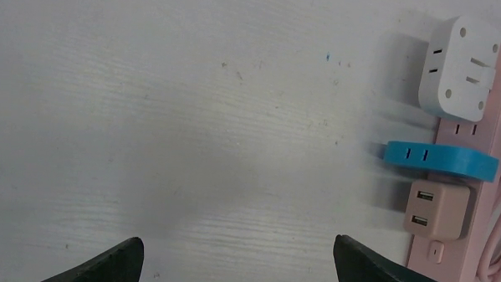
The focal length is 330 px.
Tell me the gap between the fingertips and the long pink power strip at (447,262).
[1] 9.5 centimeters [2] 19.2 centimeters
[2] 19.2 centimeters
